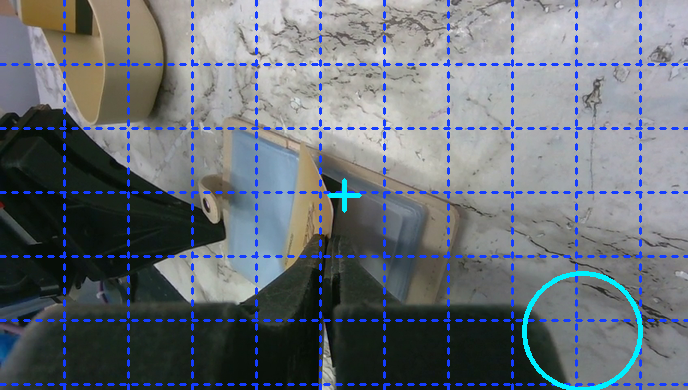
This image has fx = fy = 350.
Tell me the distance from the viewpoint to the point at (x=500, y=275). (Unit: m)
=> Roughly 0.135 m.
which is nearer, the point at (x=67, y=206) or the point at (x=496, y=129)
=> The point at (x=496, y=129).
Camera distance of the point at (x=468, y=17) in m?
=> Roughly 0.123 m.
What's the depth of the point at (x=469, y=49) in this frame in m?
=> Roughly 0.126 m.
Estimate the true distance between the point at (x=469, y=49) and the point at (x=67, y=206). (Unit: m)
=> Roughly 0.219 m.
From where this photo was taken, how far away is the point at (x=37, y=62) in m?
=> Roughly 0.509 m.
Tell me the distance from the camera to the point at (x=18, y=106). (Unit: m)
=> Roughly 0.561 m.
